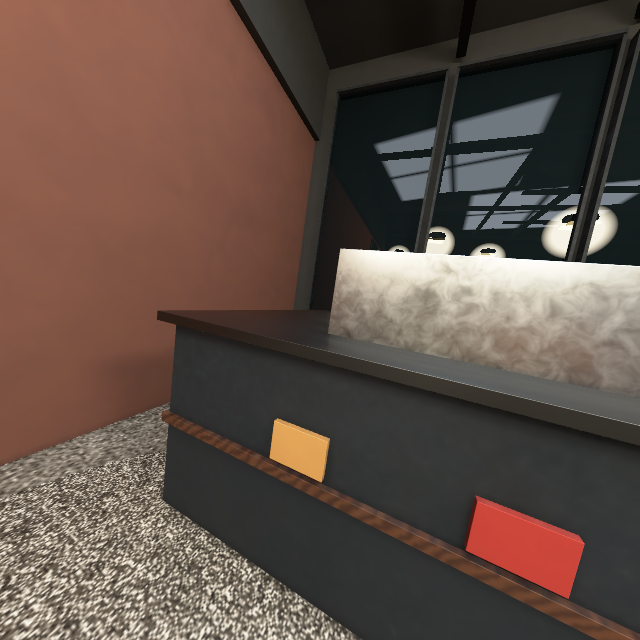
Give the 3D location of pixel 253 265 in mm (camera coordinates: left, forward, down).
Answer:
(737, 2570, -604)

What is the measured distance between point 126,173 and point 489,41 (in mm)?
3835

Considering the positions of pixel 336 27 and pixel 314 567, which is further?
pixel 336 27

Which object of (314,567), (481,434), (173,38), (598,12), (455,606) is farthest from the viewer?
(598,12)

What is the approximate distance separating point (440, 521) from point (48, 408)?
190.9 cm

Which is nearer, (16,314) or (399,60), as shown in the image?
(16,314)

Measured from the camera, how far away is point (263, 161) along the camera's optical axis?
2.436m

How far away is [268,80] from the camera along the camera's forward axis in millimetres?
2307

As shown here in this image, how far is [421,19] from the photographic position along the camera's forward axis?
98.14 inches

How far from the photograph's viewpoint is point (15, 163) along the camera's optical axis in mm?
1028

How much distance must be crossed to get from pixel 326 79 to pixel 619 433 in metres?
4.444

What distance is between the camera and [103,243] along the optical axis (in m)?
1.353

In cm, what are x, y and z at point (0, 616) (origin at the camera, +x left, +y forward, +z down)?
(92.6, 67.2, 85.9)

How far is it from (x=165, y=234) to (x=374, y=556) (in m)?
2.074

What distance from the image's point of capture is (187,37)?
5.162ft

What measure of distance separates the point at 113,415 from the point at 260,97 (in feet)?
9.823

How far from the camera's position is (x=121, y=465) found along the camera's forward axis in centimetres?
124.2

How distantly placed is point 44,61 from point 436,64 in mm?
3574

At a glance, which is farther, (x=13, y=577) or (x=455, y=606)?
(x=13, y=577)

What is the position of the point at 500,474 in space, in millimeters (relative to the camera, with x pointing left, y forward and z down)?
(-444, 570, 380)

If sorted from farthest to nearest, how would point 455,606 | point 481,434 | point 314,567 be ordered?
point 314,567 → point 455,606 → point 481,434

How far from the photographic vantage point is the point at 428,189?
278.9cm

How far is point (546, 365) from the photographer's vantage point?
0.722 metres
